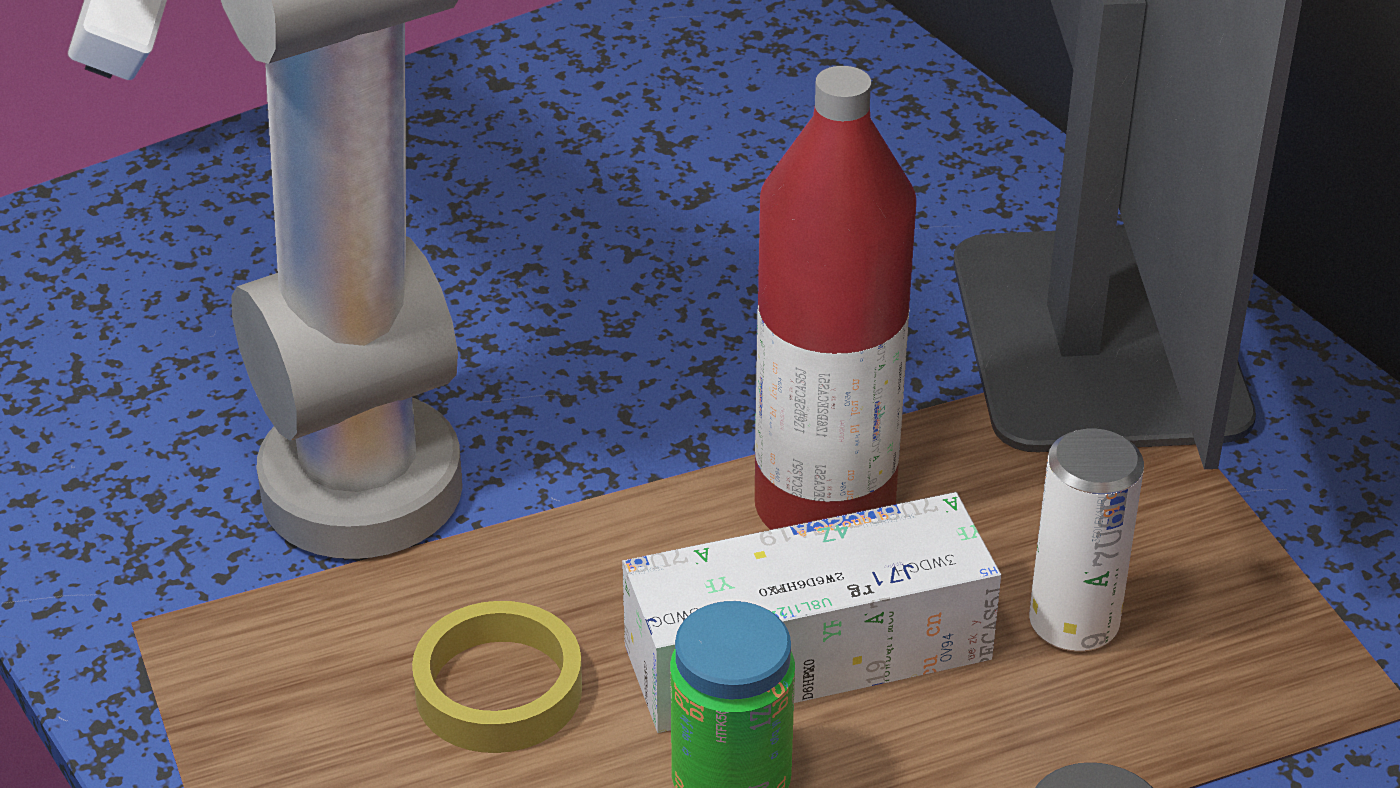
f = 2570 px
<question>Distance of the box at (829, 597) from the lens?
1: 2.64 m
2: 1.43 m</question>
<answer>2</answer>
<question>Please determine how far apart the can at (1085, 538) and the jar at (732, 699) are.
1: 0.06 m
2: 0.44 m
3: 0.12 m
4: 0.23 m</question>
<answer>4</answer>
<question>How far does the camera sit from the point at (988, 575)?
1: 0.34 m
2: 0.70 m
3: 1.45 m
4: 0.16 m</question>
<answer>3</answer>
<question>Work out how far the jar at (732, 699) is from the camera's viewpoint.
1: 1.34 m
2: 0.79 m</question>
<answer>1</answer>
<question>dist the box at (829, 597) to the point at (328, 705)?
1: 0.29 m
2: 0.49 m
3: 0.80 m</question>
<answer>1</answer>
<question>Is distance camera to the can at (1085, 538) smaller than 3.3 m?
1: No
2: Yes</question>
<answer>2</answer>
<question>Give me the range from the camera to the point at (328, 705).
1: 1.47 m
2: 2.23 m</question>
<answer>1</answer>
